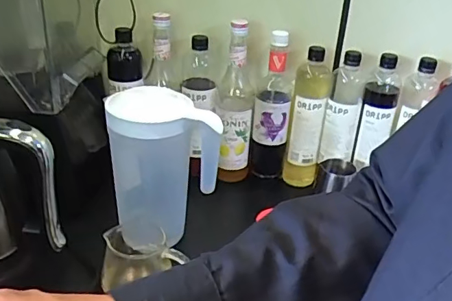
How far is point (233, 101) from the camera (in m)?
0.876
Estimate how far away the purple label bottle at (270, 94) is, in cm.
93.1
